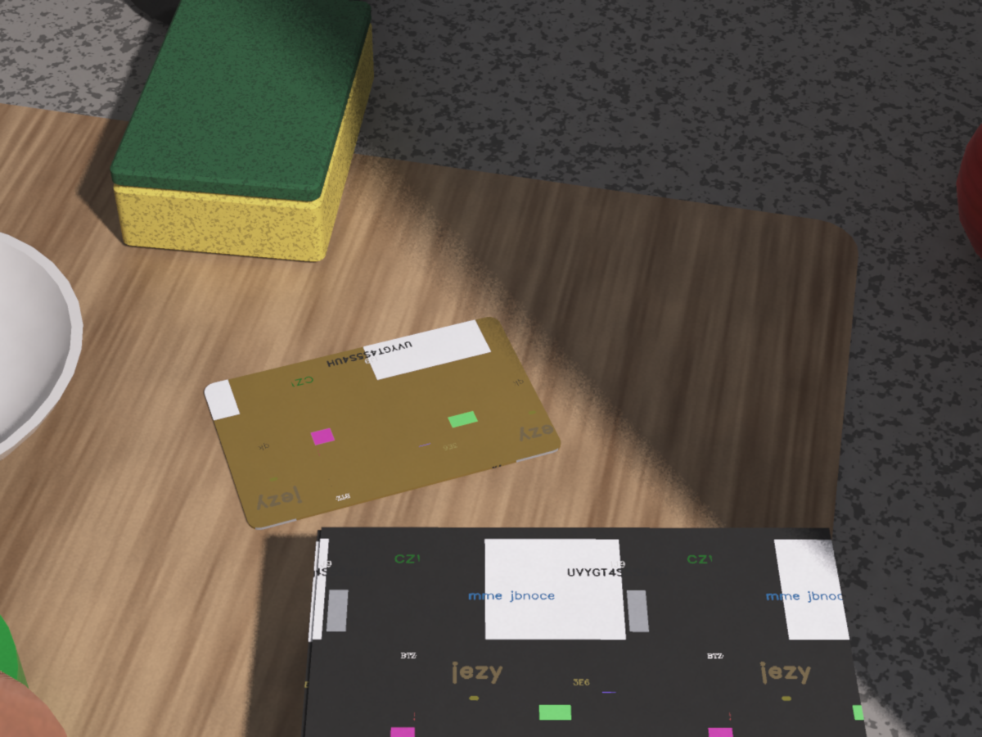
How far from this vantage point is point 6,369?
48.0 centimetres

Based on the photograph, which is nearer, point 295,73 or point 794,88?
point 295,73

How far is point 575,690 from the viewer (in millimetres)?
380

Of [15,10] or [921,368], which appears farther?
[15,10]

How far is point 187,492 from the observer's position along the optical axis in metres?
0.456

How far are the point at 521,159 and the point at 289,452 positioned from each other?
14.1cm

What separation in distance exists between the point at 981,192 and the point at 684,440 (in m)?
0.111

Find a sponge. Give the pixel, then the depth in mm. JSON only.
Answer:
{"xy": [246, 128], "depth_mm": 514}

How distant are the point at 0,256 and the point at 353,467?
0.120 m

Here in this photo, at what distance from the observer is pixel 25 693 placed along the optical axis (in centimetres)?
27.2

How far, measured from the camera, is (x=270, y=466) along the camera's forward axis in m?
0.462

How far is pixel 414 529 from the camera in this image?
0.411 m

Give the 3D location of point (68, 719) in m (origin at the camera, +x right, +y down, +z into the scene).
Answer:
(-0.098, 0.082, 0.408)

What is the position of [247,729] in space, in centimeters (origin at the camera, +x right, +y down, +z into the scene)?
(-5.7, 8.4, 40.7)

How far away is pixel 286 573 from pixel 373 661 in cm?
6.1

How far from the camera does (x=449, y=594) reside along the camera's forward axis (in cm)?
39.8

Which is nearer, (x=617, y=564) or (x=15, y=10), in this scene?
(x=617, y=564)

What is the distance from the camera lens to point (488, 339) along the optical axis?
496 millimetres
